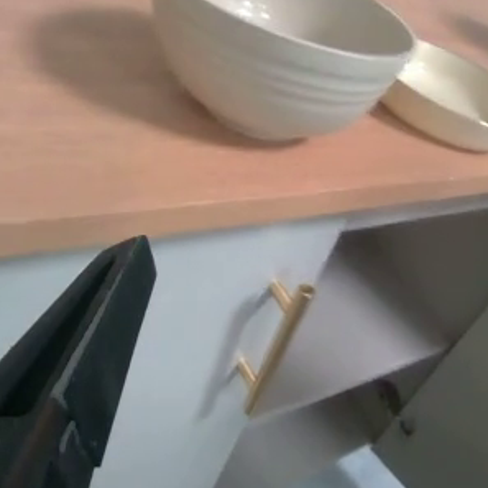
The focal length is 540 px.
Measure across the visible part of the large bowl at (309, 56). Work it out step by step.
Real size: about 11.9 cm
Opposite edges: (168, 56), (408, 56)
Apparent size = 408 - 168 = 240 px
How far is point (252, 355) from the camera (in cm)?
41.9
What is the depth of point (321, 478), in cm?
97.6
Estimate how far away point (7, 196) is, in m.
0.196
